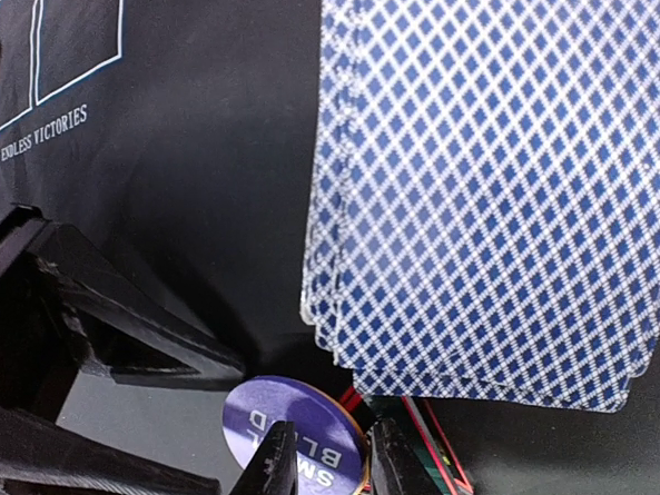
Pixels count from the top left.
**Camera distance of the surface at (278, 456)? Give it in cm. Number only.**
7.4

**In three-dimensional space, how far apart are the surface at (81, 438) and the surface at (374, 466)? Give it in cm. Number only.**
7.3

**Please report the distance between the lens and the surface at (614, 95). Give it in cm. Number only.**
4.7

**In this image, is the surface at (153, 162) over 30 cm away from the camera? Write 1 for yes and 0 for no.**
0

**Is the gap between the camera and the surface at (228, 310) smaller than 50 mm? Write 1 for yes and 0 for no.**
0

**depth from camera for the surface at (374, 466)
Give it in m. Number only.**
0.086

